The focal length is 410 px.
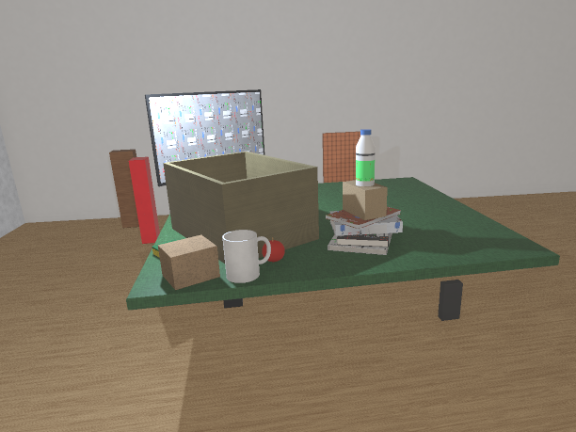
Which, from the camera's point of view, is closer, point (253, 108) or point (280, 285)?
point (280, 285)

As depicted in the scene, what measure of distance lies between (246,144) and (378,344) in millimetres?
1221

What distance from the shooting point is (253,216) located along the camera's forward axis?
1.088 m

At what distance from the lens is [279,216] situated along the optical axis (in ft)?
3.730

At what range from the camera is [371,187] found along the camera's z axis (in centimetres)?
114.6

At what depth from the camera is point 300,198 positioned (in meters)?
1.167

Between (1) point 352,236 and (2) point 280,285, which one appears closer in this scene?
(2) point 280,285

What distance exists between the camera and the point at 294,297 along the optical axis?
2.640 m

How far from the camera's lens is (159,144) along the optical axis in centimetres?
150.4

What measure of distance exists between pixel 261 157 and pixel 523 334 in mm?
1742

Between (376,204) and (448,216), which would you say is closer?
(376,204)

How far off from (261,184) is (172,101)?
63.8cm

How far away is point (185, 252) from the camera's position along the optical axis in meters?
0.973

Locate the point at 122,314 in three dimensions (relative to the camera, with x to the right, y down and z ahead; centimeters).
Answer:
(-99.4, 59.6, 255.5)

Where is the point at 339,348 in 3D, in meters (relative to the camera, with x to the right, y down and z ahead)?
(0.263, 0.682, 2.115)

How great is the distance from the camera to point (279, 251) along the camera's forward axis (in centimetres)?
107.5

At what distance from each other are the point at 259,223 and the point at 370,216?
0.310m
